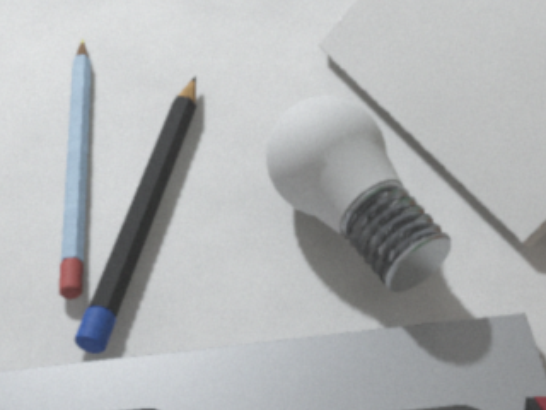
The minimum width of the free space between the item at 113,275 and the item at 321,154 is 3.8 centimeters.
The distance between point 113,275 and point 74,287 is 1.4 centimeters.
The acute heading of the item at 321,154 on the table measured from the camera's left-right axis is 59 degrees.
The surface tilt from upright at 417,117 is 52 degrees.
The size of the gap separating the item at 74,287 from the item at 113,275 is 0.5 centimeters.
